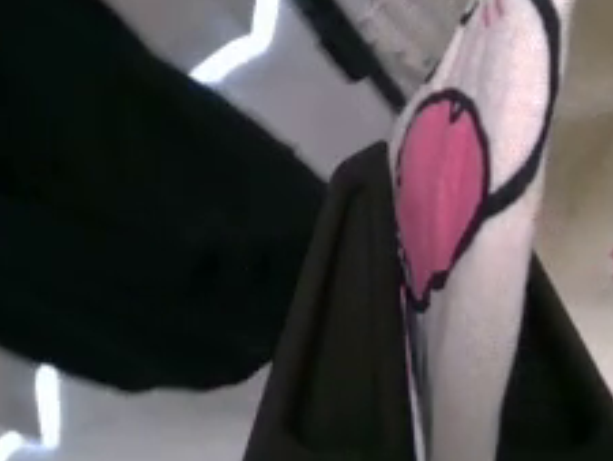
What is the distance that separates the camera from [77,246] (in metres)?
0.61

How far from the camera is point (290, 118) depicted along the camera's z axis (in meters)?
1.53

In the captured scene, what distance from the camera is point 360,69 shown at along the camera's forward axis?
2.888 feet

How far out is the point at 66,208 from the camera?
579 mm

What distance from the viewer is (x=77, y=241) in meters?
0.61

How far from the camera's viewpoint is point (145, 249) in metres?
0.62

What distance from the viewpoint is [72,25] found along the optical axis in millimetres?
478

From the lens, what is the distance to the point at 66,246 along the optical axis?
61.1 cm

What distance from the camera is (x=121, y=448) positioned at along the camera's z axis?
1325 mm
